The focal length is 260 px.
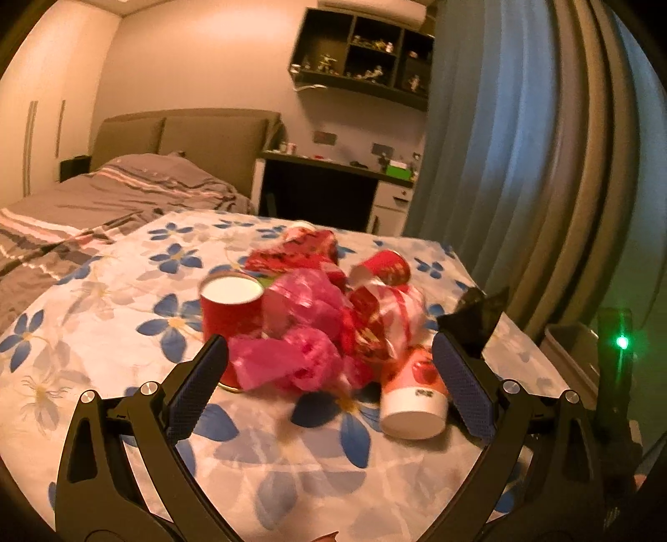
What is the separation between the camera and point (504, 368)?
0.271 m

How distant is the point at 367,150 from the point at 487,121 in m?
1.238

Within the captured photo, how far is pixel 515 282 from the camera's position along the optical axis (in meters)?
0.561

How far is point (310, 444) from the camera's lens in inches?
6.29

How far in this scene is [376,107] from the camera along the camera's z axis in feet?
5.540

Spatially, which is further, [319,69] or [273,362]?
[319,69]

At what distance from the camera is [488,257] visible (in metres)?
0.672

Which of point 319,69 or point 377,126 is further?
point 377,126

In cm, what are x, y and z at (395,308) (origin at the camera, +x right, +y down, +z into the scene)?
(5.5, 3.6, 20.7)

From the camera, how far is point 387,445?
16.8 centimetres

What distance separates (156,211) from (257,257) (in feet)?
2.739

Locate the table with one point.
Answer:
[104,334]

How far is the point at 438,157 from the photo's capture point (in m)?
1.117

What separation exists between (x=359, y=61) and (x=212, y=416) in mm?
2023

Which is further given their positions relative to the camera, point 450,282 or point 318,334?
point 450,282

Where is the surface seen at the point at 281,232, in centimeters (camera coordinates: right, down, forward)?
(-11.3, -7.6, 58.1)

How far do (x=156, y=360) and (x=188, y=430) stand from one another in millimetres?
174

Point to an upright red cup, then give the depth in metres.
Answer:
(231,309), 0.171 metres

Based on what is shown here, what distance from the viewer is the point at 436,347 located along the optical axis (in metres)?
0.109
